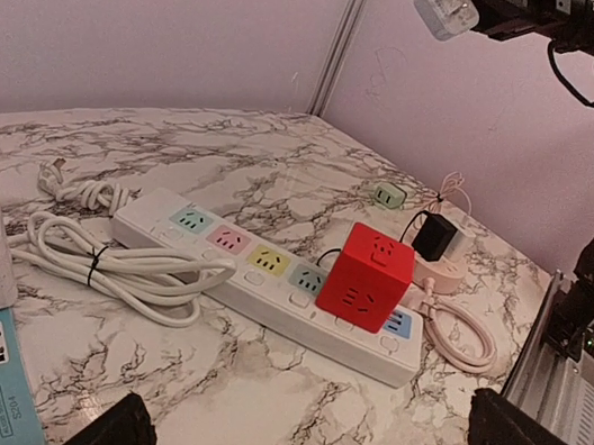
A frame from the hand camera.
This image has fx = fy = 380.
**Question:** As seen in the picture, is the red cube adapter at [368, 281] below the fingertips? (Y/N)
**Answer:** N

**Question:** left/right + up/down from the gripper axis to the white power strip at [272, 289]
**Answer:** left by 29 mm / down by 93 mm

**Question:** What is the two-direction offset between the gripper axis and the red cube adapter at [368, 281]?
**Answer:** right by 46 mm / down by 73 mm

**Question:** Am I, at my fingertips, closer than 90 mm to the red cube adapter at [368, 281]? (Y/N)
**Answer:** N

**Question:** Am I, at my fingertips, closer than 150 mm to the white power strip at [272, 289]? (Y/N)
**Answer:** N

